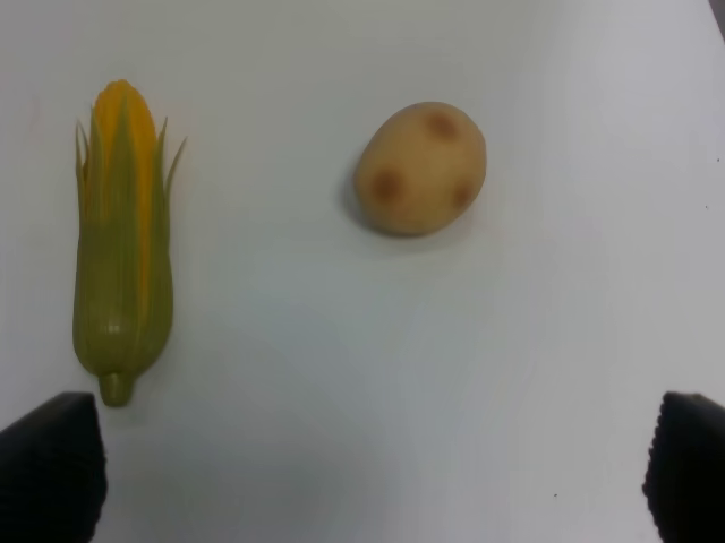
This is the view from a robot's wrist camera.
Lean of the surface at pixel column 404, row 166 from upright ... 67 degrees
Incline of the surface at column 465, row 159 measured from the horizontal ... 46 degrees
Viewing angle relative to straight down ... 25 degrees
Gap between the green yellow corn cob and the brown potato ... 105 mm
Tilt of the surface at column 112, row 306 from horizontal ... 19 degrees
